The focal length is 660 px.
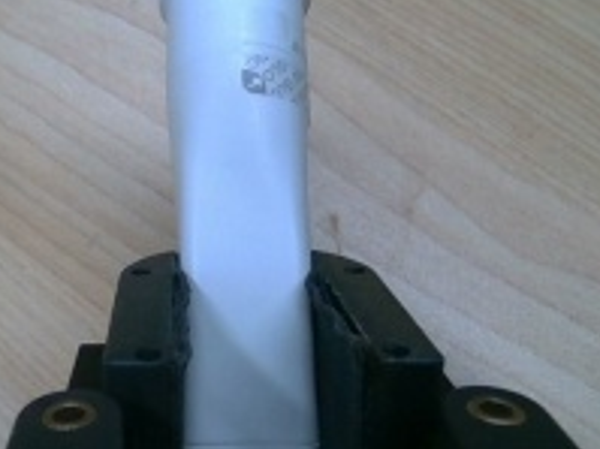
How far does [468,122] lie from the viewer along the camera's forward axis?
16.6 cm

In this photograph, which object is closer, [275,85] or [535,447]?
[535,447]

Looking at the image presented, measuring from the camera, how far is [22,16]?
157mm

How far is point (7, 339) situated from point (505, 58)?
0.136 meters

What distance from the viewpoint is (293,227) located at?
0.090 meters

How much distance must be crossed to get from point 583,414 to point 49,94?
13.7 centimetres

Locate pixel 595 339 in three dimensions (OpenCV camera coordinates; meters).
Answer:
(0.062, 0.025, 0.151)

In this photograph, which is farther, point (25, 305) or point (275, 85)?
point (25, 305)

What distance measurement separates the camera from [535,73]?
174 mm

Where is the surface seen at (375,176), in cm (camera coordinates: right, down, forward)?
(1.6, -1.1, 15.6)

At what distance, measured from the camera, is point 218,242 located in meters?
0.088

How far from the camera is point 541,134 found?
16.8 cm

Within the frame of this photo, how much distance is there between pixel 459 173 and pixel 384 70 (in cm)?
3.1

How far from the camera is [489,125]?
0.546 feet

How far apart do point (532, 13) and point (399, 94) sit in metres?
0.044

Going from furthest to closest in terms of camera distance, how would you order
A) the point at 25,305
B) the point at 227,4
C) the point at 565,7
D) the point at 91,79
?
the point at 565,7 > the point at 91,79 > the point at 25,305 > the point at 227,4

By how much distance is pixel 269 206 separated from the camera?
89mm

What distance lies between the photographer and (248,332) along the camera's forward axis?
3.45 inches

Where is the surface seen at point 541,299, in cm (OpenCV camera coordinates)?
(5.1, 1.7, 15.2)

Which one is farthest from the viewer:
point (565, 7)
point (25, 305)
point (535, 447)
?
point (565, 7)

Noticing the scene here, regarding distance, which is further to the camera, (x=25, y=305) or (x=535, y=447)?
(x=25, y=305)

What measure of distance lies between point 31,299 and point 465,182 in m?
0.101

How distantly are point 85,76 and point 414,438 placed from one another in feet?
0.385
